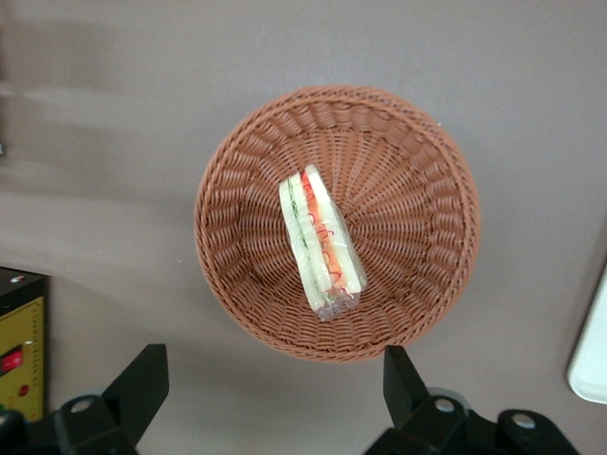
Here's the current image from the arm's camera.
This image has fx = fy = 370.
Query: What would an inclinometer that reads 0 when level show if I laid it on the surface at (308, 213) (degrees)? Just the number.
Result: 41
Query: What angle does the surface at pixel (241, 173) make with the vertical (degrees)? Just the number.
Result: 29
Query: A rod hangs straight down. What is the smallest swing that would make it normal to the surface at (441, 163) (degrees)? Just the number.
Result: 66
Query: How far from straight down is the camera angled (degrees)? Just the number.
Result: 13
